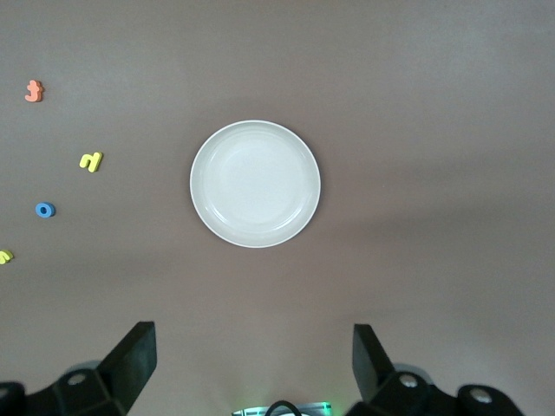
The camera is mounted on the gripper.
1. Could you estimate how far the surface at (123, 295) is from the camera? Give it in mm. A rough figure will do. Format: JSON
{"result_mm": 590}
2. Tell me which of the surface at (206, 105) and the surface at (103, 269) sits nearer to the lens. Format: JSON
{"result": "surface at (206, 105)"}
3. Depth to the surface at (402, 107), please. Give it in mm. A rough figure will do. Format: JSON
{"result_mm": 501}
4. What distance is the surface at (388, 116) from the camera at? Give it in mm. A rough figure will do. Format: JSON
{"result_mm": 505}
5. From where the camera is, is the surface at (128, 133) the more distant one compared to the surface at (397, 317)? Format: JSON
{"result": false}
